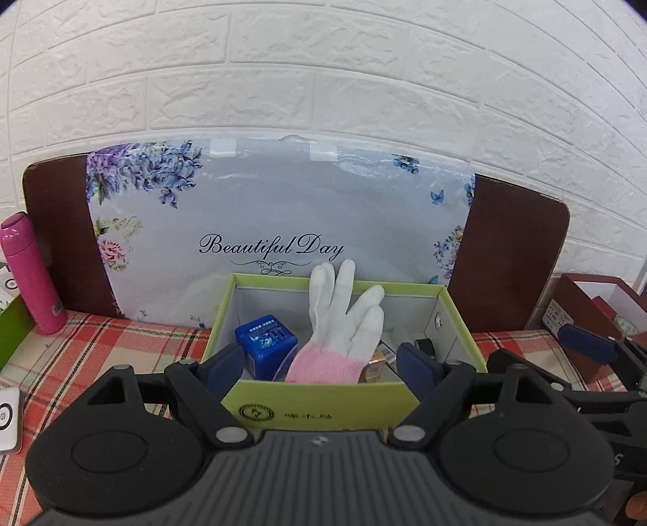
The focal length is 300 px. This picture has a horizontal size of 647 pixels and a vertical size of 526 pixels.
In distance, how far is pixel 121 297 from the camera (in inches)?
14.71

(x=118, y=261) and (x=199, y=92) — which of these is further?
(x=118, y=261)

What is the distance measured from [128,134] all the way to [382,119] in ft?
0.992

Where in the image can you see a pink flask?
[28,272]

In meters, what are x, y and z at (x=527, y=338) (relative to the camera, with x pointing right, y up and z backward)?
(0.361, -0.111, -0.422)

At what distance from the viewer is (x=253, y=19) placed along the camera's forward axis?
0.229 m

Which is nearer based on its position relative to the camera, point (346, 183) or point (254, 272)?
point (346, 183)

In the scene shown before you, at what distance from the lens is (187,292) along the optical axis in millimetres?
376

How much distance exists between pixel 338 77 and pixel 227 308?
281 millimetres

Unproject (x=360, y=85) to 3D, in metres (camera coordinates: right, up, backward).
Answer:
(0.044, 0.204, -0.278)

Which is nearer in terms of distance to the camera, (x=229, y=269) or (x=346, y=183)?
(x=346, y=183)

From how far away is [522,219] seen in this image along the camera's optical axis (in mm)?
345

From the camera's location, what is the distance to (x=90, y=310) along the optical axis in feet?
1.271

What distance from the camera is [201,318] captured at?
0.401 metres

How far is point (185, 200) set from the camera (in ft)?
1.014

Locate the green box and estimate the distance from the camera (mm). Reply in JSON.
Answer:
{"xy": [323, 398], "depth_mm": 250}

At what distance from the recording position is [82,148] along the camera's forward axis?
0.278m

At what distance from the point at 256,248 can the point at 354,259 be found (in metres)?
0.118

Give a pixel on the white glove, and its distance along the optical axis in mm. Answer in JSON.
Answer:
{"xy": [343, 323], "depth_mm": 333}

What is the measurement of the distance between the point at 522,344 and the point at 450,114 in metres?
0.370
